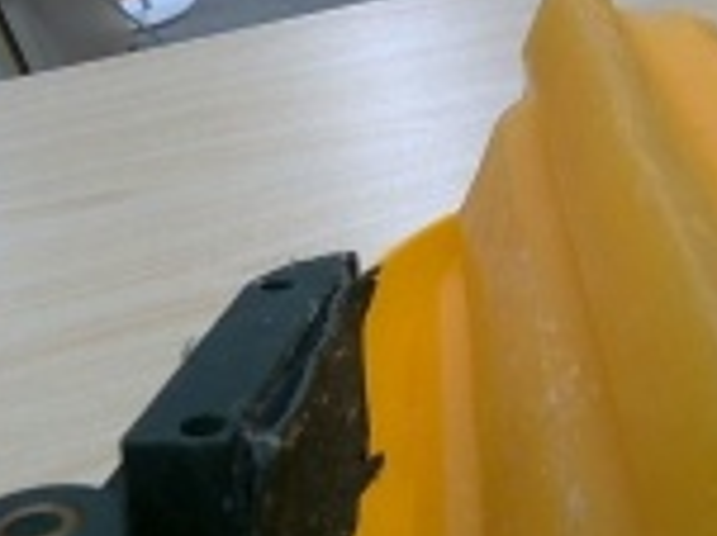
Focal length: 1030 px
lens-to-pixel <68, 396> distance: 25.2 centimeters.
farthest of pixel <206, 135> and pixel <83, 73>: Pixel <83, 73>.
pixel <121, 372> z-depth: 25.4 centimeters.
pixel <40, 514> depth estimate: 7.1 centimeters.
pixel <83, 73> → pixel <121, 372> length: 18.0 centimeters.
pixel <263, 154> distance from pixel <40, 514>: 25.9 centimeters.
proximity winner pixel <45, 528> vs pixel <263, 154>: Pixel <45, 528>.
